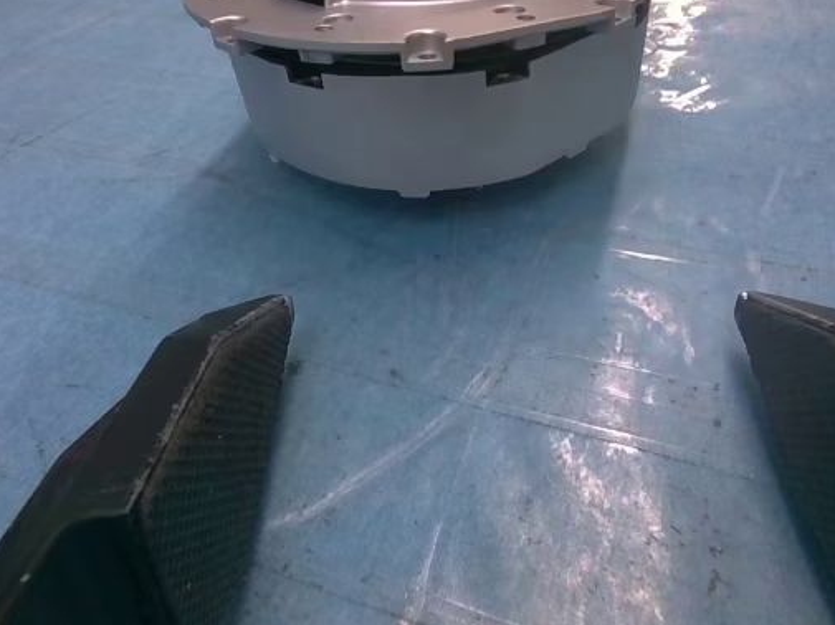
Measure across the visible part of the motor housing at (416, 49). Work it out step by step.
Physical span ~ 7.7 cm
Opposite edges: (233, 64), (644, 32)
Span in pixels = sqrt((644 - 233)**2 + (64 - 32)**2) = 412 px
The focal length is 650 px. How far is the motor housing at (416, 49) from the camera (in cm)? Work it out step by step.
Depth = focal length * physical span / span in pixels = 650 * 7.7 / 412 = 12.1 cm
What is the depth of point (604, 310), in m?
0.117
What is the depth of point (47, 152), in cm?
16.7
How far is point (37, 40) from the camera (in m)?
0.222
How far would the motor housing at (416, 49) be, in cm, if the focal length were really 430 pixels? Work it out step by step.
Depth = focal length * physical span / span in pixels = 430 * 7.7 / 412 = 8.0 cm
